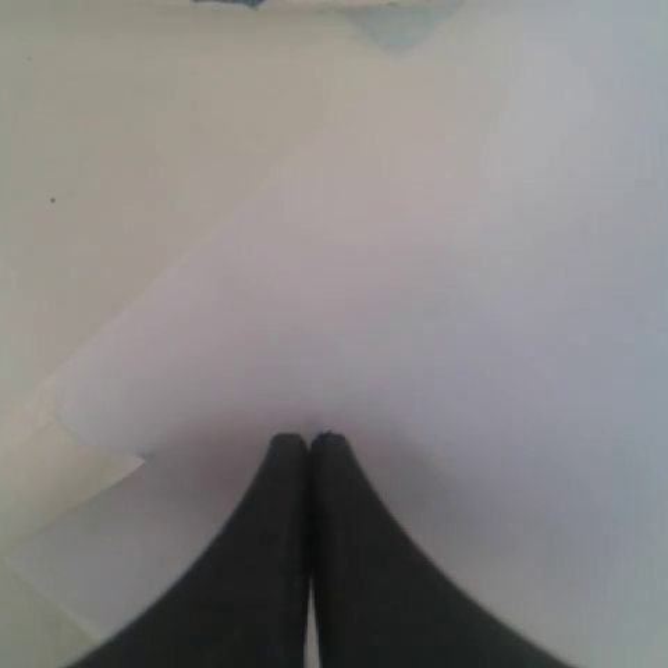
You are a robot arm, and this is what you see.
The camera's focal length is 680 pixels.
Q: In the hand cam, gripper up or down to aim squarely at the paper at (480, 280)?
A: up
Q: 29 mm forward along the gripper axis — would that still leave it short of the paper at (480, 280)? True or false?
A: True.
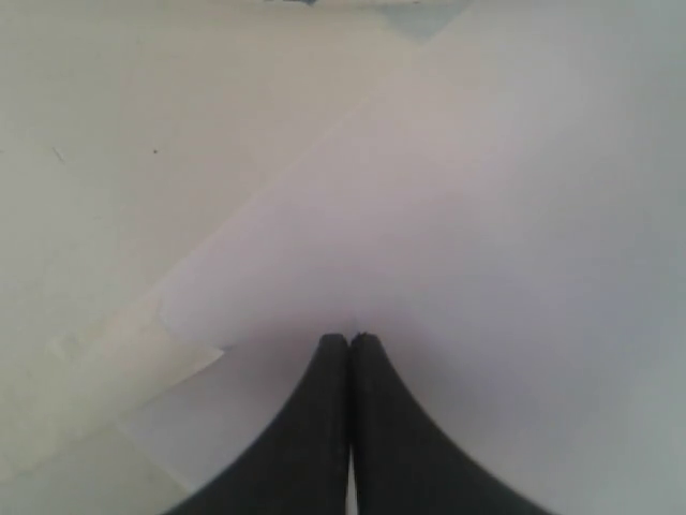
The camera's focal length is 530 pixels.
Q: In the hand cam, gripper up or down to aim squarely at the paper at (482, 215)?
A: up
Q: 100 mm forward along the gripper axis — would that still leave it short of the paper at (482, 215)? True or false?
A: False.
